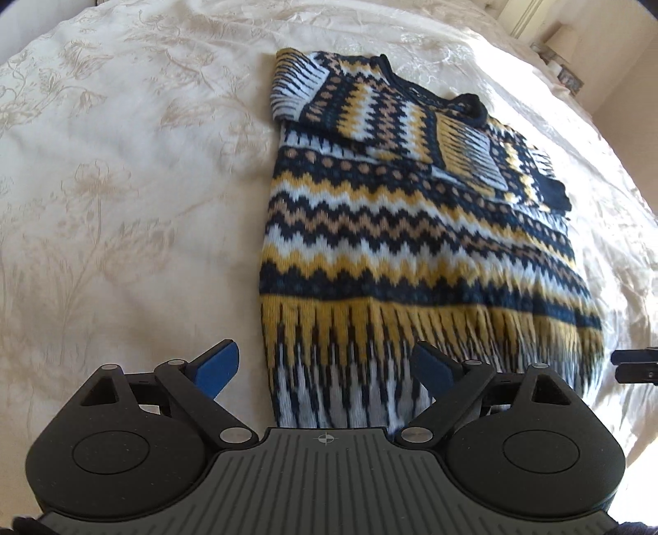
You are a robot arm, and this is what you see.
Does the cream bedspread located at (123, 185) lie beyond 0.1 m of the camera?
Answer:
Yes.
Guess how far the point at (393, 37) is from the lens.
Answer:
Roughly 0.458 m from the viewpoint.
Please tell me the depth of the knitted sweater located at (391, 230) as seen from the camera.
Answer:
About 0.229 m.
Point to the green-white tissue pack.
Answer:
I'd need a view that shows the green-white tissue pack, and this one doesn't.
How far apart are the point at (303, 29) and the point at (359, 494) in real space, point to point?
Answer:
0.489 m
